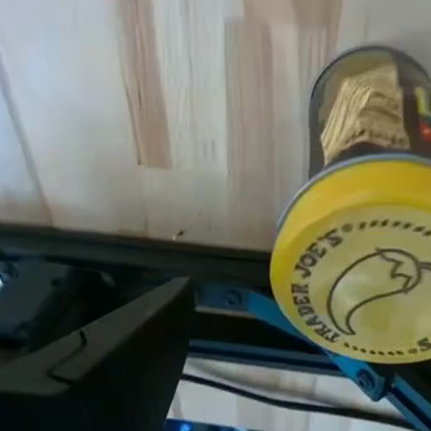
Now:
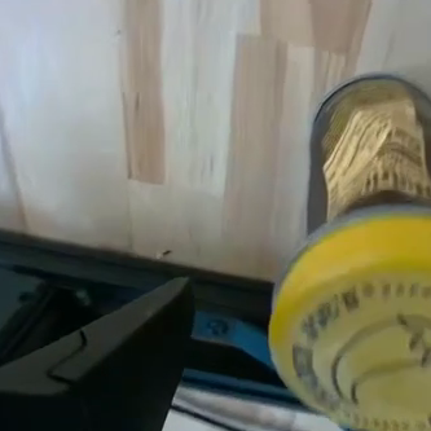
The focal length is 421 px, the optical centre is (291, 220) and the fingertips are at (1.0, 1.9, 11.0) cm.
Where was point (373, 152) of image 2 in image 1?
[356, 114]
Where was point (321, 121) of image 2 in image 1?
[316, 95]
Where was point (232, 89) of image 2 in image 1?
[225, 73]
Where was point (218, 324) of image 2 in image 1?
[233, 294]
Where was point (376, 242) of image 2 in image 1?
[353, 185]
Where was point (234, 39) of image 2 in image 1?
[222, 25]
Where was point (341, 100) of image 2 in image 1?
[332, 73]
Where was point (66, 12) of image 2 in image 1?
[67, 16]
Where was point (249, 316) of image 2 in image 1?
[260, 285]
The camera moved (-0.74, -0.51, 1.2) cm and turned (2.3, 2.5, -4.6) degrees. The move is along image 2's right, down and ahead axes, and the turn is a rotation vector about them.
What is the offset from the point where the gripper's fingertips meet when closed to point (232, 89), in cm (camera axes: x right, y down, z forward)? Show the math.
Match in image 1: (225, 73)
Lens distortion: small
With the camera's turn undone = (225, 73) rotated by (-2.3, -2.5, 4.6) degrees = (218, 85)
Disparity in x = 218 - 232 = -14 px
Pixels from centre = 218 - 291 = -73 px
Depth = (focal length * move right - pixels from centre * move ahead) / disparity = (421 * (-0.74) - (-73) * 1.2) / (-14) = (-311.54 - (-87.6)) / (-14) = -223.94 / (-14) = 16.0 cm
Right of the camera = (x - centre x) * depth / focal length = (232 - 291) * 16.0 / 421 = -2.2 cm
Down from the camera = (y - centre y) * depth / focal length = (89 - 220) * 16.0 / 421 = -5.0 cm
From the fingertips = (right, down, depth) - fingertips = (-2.2, -5.0, 16.0) - (1.0, 1.9, 11.0) = (-3.2, -6.9, 5.0) cm
Between the fingers? no
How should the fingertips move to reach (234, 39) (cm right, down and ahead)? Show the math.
Match in image 1: (222, 25)
Lens distortion: small
With the camera's turn undone = (222, 25) rotated by (-2.3, -2.5, 4.6) degrees = (219, 38)
Disparity in x = 219 - 234 = -15 px
Pixels from centre = 219 - 291 = -72 px
Depth = (focal length * move right - pixels from centre * move ahead) / disparity = (421 * (-0.74) - (-72) * 1.2) / (-15) = (-311.54 - (-86.4)) / (-15) = -225.14 / (-15) = 15.0 cm
Right of the camera = (x - centre x) * depth / focal length = (234 - 291) * 15.0 / 421 = -2.0 cm
Down from the camera = (y - centre y) * depth / focal length = (39 - 220) * 15.0 / 421 = -6.4 cm
From the fingertips = (right, down, depth) - fingertips = (-2.0, -6.4, 15.0) - (1.0, 1.9, 11.0) = (-3.0, -8.3, 4.0) cm
Between the fingers? no
